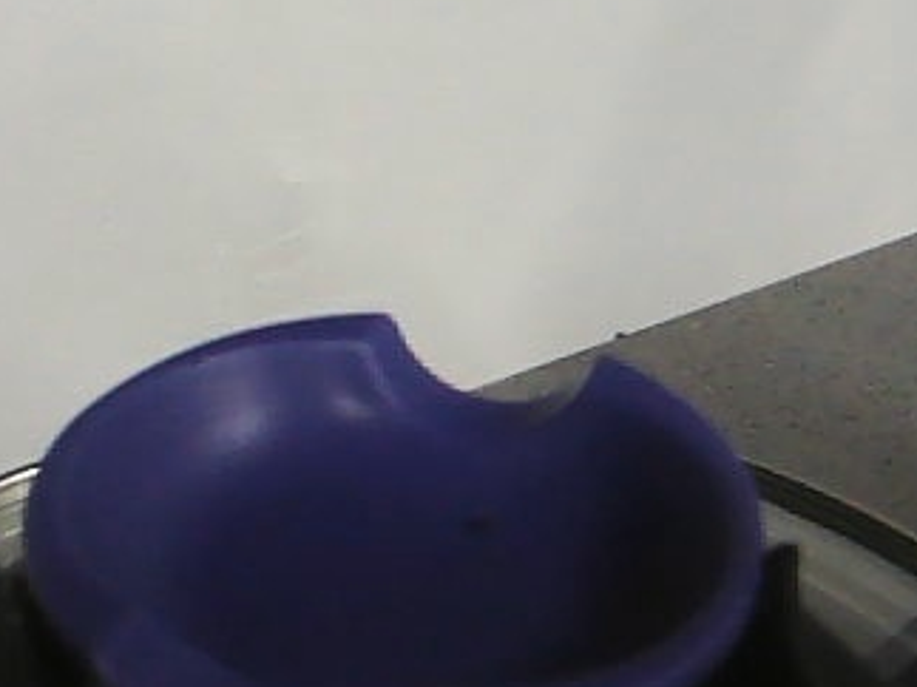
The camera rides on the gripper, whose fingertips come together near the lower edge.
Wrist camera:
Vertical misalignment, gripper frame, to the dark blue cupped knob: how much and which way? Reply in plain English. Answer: Target offset 0.008 metres up.
